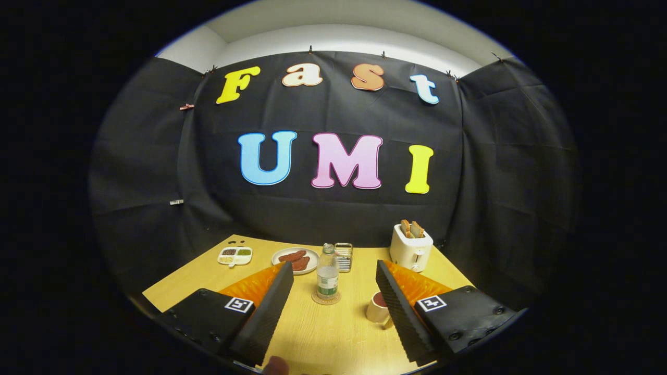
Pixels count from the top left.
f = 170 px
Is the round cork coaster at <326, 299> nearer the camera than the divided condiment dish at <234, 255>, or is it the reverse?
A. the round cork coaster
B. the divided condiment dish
A
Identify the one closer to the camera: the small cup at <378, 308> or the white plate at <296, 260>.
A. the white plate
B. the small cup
B
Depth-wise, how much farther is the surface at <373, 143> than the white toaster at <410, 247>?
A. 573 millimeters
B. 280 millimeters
B
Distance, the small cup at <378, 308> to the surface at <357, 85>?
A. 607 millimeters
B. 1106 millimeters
B
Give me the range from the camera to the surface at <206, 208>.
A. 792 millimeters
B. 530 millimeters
A
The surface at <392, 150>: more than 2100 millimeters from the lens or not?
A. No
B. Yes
A
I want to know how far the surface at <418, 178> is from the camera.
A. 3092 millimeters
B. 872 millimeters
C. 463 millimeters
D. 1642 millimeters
B
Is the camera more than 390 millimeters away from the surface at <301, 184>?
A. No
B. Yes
B
